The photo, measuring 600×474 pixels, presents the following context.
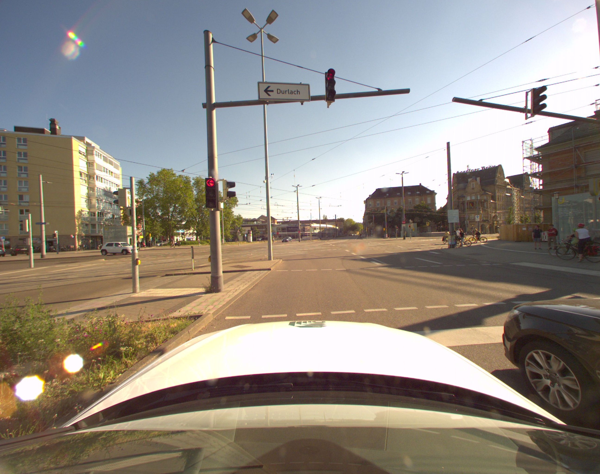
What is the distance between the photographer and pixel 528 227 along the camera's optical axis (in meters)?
25.1

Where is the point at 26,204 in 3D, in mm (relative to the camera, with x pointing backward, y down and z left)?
(-43248, -5877, 53595)

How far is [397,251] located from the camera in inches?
763

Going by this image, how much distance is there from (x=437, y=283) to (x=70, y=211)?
6390 centimetres

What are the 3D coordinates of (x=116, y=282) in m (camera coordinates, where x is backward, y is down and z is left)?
(-8.69, 1.80, 7.28)

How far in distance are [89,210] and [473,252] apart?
69.0 meters

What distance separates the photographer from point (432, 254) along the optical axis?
17.5 meters

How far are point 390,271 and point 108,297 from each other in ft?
32.1

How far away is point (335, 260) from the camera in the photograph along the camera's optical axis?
46.7 ft

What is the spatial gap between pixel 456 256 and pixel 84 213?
66733 millimetres

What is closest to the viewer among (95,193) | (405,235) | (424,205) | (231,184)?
(231,184)

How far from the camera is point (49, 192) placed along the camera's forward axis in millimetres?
44044

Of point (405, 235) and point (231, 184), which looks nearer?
point (231, 184)

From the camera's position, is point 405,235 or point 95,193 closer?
point 95,193

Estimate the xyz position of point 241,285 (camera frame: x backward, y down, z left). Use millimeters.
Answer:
(-7159, 1561, 2004)

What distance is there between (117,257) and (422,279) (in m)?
28.0

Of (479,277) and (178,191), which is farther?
(178,191)

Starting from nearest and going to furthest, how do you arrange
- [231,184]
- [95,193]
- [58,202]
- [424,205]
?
[231,184], [58,202], [95,193], [424,205]

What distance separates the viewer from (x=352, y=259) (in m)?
14.5

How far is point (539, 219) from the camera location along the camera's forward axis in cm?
2636

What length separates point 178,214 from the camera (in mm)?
57170

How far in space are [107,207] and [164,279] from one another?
63073 mm

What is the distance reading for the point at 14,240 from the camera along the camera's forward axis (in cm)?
4255
